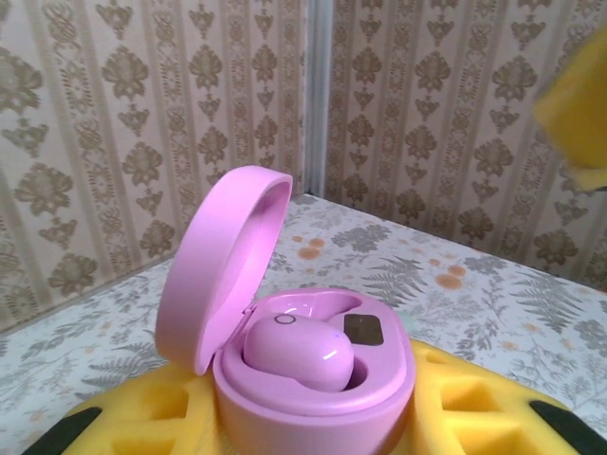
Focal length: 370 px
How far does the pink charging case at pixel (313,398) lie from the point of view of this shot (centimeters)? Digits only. 5.8
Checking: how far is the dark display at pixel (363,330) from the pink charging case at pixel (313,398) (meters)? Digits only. 0.026
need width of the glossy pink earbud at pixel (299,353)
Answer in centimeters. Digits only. 1.2
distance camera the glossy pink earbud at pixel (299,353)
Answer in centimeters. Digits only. 6.3
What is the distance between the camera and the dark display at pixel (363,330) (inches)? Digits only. 3.2
